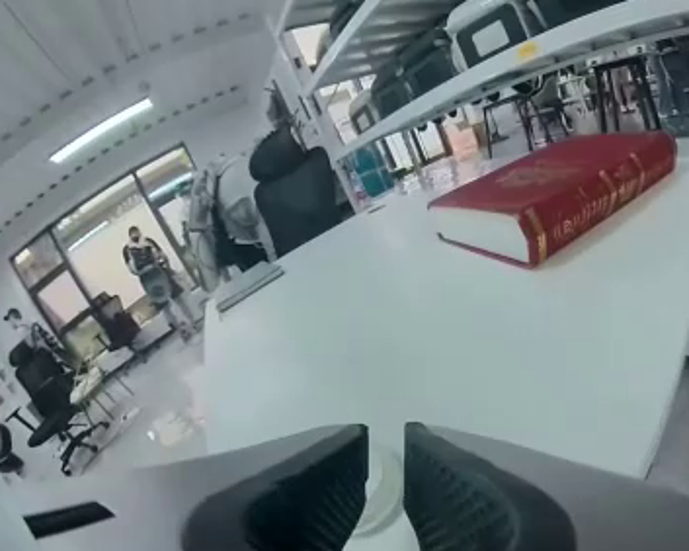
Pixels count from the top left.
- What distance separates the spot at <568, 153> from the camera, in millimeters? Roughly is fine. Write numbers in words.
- two hundred ninety-three millimetres
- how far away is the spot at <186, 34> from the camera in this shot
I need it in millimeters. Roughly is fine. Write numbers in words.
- two thousand four hundred nineteen millimetres
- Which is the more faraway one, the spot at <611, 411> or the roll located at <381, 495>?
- the roll located at <381, 495>
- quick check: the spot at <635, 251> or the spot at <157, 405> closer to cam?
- the spot at <635, 251>
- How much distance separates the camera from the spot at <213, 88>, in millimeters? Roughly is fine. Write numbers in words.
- three thousand nine hundred sixty-one millimetres
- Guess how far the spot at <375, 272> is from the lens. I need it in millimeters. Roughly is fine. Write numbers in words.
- three hundred eighty-five millimetres
